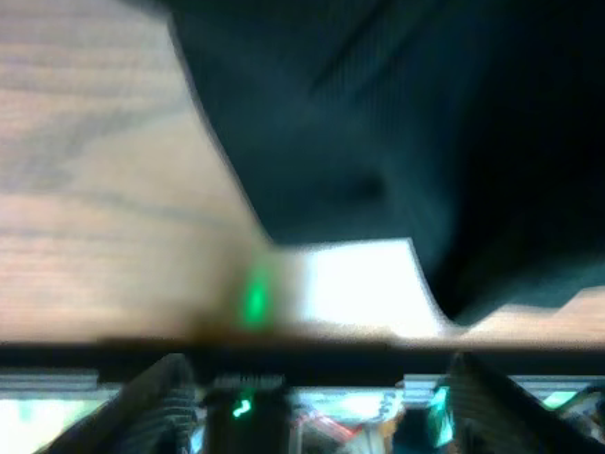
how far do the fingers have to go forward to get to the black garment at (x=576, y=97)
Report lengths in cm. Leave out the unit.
3.6
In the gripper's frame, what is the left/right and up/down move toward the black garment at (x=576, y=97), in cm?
right 6.1; up 5.2
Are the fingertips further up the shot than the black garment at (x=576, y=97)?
no
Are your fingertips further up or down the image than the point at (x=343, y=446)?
up
